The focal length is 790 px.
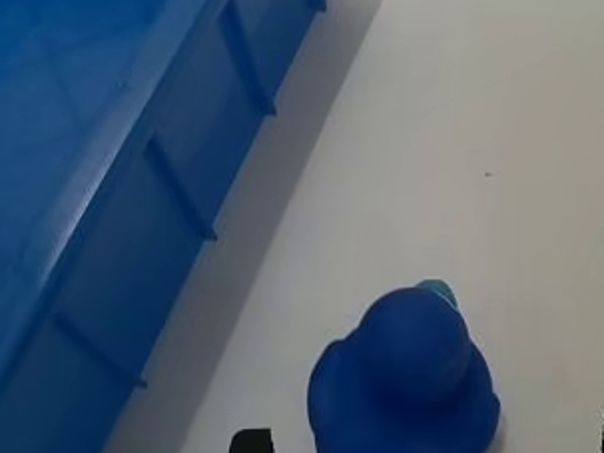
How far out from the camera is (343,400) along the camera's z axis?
0.186 m

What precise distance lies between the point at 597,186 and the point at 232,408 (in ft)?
0.414

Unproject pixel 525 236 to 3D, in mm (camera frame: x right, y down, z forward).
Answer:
(67, 3, 228)

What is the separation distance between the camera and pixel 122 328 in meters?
0.206

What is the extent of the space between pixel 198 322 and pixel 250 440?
0.066m

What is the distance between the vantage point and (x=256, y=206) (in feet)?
0.807

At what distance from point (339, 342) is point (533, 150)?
93mm

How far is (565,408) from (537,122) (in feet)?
0.309

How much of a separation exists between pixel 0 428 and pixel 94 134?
0.063 m

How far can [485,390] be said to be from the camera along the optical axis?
0.188m

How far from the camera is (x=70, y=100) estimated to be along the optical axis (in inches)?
10.80

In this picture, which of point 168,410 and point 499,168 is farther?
point 499,168

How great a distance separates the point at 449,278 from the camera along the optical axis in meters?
0.225

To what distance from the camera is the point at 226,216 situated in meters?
0.245

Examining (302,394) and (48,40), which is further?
(48,40)

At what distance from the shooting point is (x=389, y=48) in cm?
26.9

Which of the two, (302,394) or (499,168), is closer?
(302,394)

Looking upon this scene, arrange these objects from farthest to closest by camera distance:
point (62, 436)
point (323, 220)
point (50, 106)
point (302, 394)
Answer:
point (50, 106), point (323, 220), point (302, 394), point (62, 436)

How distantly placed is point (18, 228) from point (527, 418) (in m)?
0.160

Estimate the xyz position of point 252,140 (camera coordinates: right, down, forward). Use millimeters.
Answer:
(-15, -27, 255)

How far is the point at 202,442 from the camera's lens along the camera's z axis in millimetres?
212

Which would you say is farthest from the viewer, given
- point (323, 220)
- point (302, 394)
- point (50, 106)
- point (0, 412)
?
point (50, 106)

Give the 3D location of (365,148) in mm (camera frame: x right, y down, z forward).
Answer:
(21, -25, 251)
